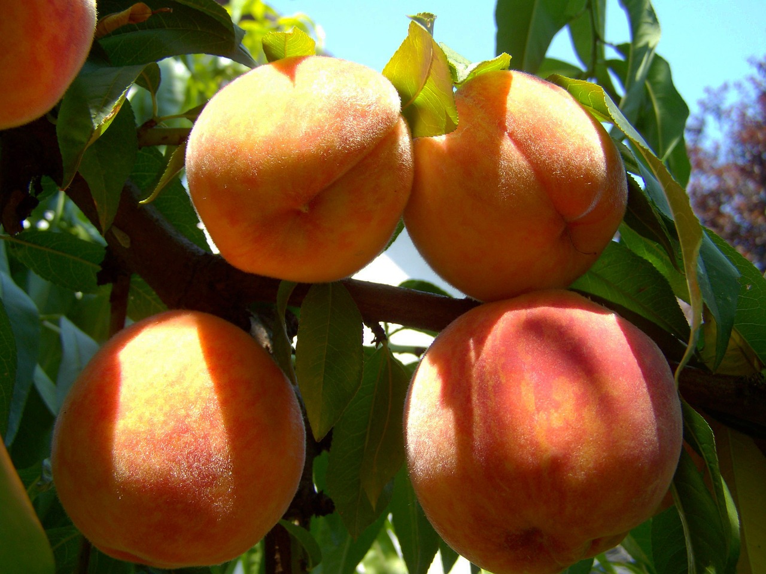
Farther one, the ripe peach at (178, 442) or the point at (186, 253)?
point at (186, 253)

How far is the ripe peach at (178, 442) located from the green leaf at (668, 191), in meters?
0.158

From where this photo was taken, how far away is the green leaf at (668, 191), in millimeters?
309

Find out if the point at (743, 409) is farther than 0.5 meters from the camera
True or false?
False.

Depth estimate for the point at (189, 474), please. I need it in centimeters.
31.3

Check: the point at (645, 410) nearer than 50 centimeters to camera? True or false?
True.

